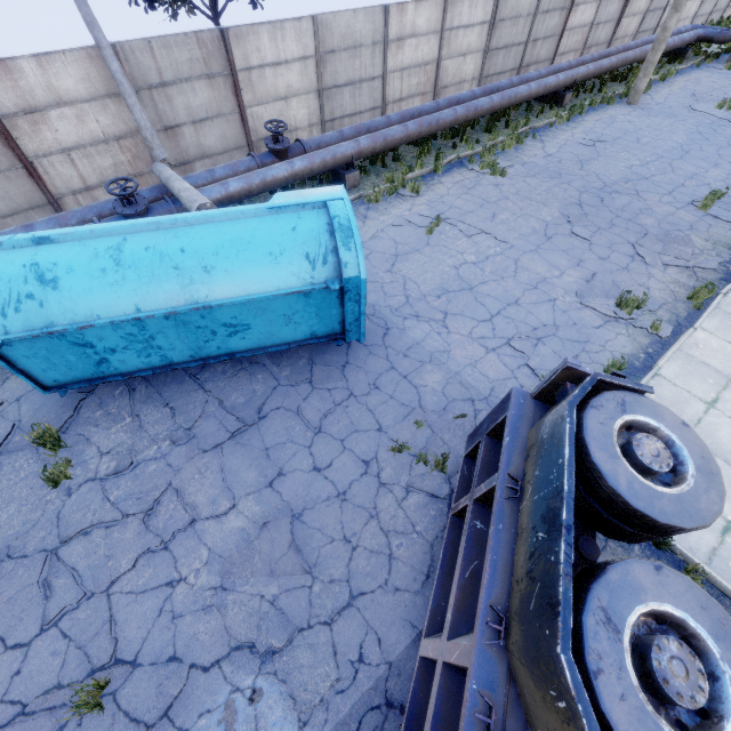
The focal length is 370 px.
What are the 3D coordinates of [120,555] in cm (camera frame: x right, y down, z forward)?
(-343, 266, 512)

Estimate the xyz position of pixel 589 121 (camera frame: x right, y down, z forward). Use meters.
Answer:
(9.61, -10.44, 15.65)

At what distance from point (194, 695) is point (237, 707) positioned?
0.53 meters

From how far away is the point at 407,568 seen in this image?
16.6 feet

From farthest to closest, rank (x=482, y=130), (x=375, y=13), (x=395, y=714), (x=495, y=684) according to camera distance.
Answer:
(x=482, y=130)
(x=375, y=13)
(x=395, y=714)
(x=495, y=684)

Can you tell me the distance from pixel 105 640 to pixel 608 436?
6.16 meters

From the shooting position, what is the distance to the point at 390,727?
4.08 m

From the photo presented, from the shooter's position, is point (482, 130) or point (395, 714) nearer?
point (395, 714)

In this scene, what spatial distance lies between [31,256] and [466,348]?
7.32 metres

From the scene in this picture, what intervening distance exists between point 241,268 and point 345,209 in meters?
1.86

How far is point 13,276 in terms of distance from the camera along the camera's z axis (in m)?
5.02

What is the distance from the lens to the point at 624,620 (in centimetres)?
239

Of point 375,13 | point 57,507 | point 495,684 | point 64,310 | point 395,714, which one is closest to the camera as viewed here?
point 495,684

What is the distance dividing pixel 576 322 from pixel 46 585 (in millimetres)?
10262

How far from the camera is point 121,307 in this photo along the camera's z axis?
5281 mm

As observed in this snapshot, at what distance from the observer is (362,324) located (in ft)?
21.7

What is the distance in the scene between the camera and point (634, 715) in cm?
211

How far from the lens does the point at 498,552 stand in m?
3.13

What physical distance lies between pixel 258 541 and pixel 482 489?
325cm

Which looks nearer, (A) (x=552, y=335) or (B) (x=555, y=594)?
(B) (x=555, y=594)

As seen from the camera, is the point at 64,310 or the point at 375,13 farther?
the point at 375,13

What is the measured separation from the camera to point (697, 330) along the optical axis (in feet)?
25.9

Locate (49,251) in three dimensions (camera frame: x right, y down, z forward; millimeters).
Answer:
(-4482, -1613, 5188)
